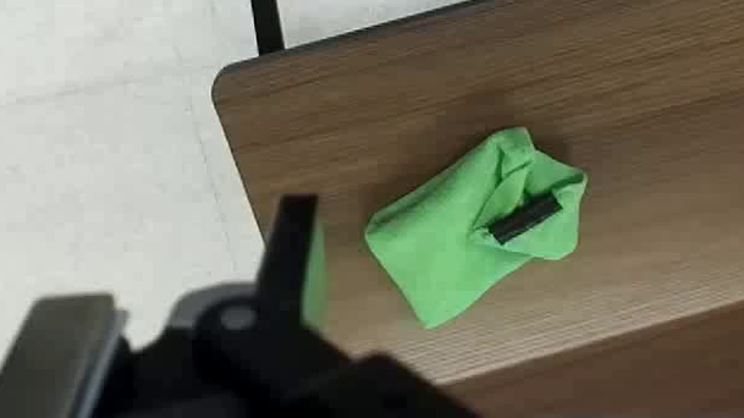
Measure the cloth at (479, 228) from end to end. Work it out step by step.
Real size ~ 15.3 cm
Opposite edges: (396, 284), (571, 167)
Apparent size = sqrt((571 - 396)**2 + (284 - 167)**2) = 211 px
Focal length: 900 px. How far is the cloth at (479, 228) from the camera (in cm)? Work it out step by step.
Depth = focal length * real size / apparent size = 900 * 15.3 / 211 = 65.3 cm
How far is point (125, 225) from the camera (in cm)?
145.1
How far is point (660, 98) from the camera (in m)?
0.629
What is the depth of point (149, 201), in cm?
143.9
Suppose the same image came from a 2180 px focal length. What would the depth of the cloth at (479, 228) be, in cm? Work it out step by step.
Depth = focal length * real size / apparent size = 2180 * 15.3 / 211 = 158.1 cm
